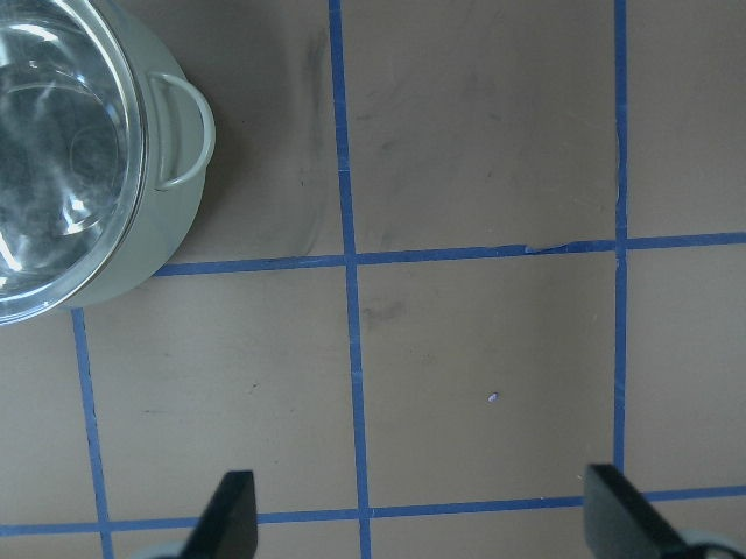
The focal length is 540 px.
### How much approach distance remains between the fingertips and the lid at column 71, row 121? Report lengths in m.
0.272 meters

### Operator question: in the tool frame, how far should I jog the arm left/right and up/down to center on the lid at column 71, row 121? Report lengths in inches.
left: 9.8 inches, up: 6.2 inches

